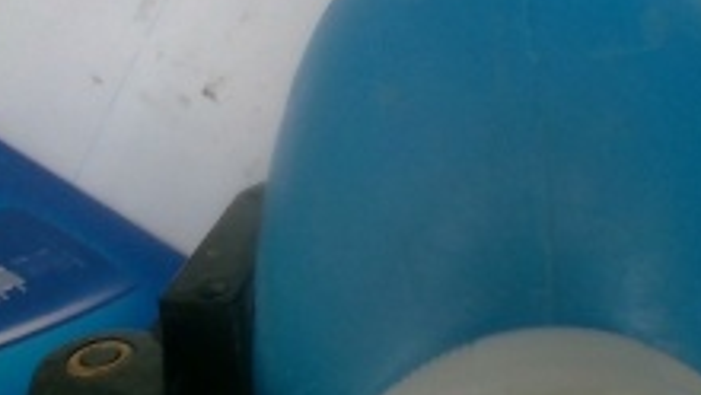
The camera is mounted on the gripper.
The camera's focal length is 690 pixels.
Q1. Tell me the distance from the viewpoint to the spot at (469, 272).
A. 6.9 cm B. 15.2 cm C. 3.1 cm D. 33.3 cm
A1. A

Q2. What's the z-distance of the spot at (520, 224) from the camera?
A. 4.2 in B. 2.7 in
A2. B

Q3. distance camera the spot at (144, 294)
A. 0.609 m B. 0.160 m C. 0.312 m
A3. C

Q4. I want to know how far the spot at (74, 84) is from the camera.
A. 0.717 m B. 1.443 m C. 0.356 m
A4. C

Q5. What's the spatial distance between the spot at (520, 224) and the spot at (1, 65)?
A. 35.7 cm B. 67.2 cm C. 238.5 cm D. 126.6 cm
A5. A

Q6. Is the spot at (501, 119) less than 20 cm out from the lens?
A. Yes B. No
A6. A

